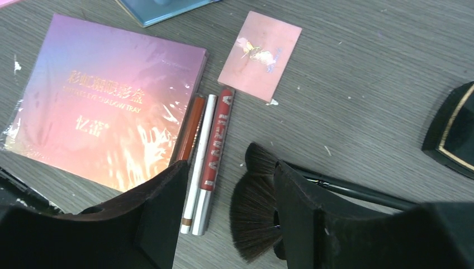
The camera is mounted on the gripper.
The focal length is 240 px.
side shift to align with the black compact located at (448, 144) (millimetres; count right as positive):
167
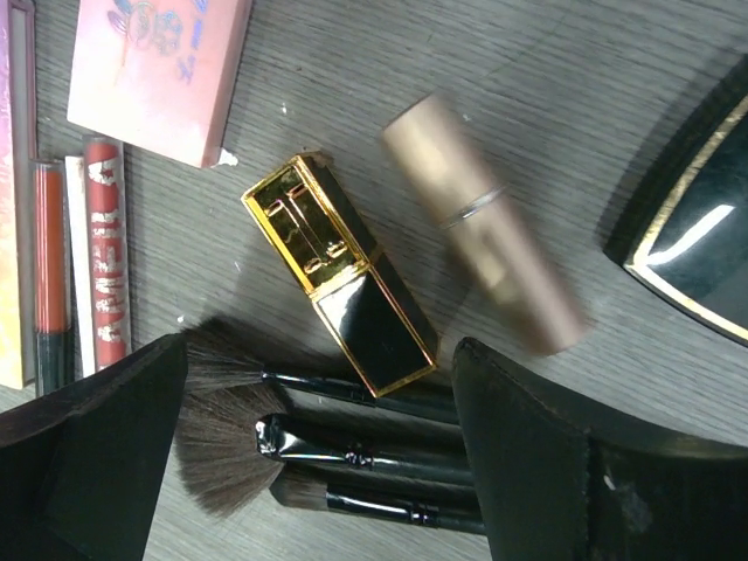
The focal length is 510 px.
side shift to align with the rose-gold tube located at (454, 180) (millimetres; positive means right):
39
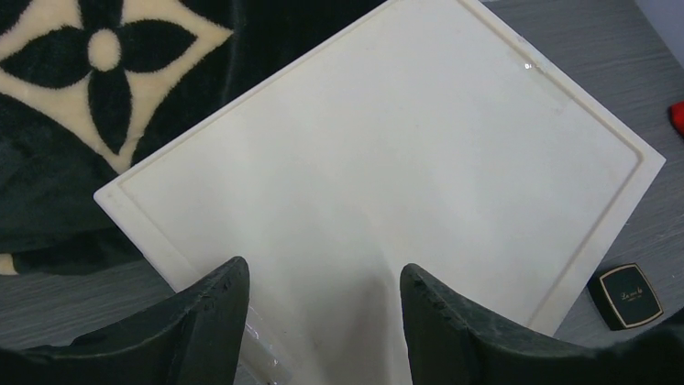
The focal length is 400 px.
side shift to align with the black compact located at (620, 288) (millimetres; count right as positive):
333
